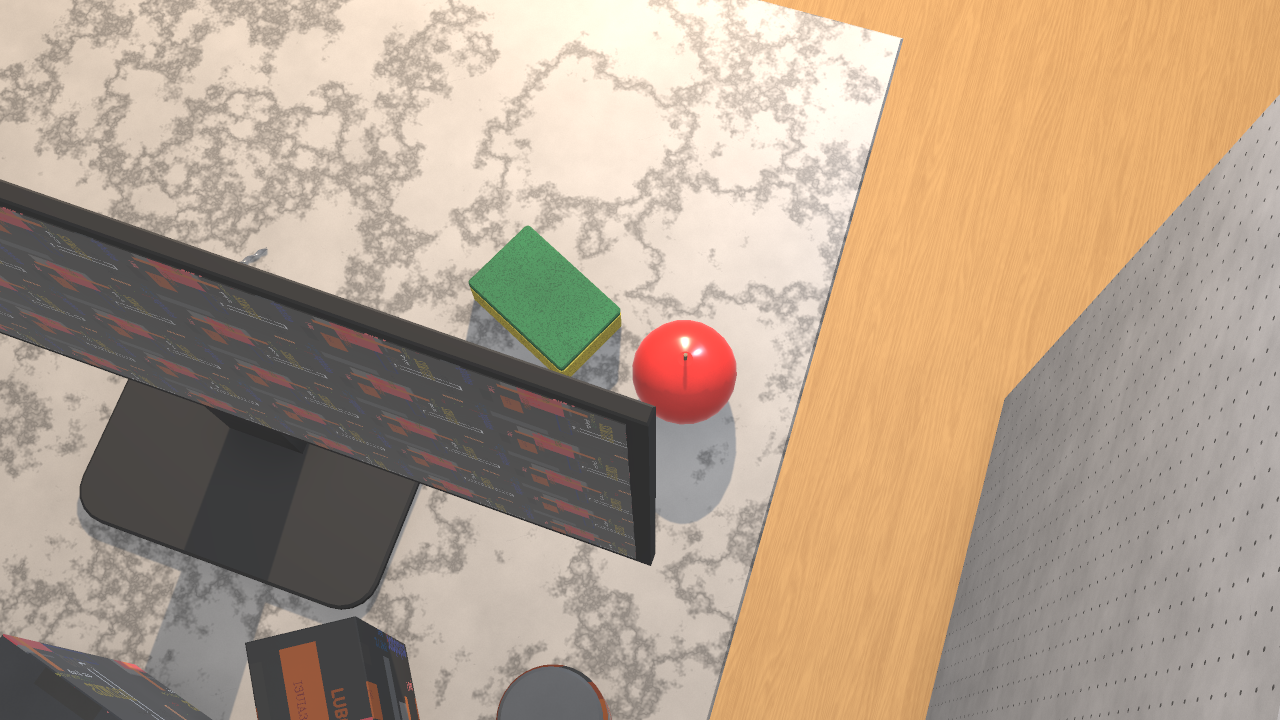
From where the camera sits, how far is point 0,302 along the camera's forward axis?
2.612 feet

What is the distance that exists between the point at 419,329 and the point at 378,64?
62.7cm

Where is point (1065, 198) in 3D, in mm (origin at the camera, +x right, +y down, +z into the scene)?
(563, -214, 1977)

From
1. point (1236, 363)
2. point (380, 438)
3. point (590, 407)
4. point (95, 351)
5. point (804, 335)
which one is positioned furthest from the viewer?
point (804, 335)

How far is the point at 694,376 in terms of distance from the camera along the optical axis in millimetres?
988

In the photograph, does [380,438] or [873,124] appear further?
[873,124]

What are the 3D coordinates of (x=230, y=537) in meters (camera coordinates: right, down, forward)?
(-0.278, 0.121, 1.016)

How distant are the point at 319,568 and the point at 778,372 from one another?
1.128 feet

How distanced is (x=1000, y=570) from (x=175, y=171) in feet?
3.117

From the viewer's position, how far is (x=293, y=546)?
101.4cm

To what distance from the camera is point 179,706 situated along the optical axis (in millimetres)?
954

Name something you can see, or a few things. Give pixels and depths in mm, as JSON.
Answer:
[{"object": "sponge", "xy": [545, 302], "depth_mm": 1033}]

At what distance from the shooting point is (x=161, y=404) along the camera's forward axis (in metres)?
1.042

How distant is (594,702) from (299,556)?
0.839 feet

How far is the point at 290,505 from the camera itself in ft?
3.352

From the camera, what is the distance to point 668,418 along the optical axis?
3.305ft

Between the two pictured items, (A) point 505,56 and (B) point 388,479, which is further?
(A) point 505,56

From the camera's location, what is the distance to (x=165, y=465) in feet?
3.380
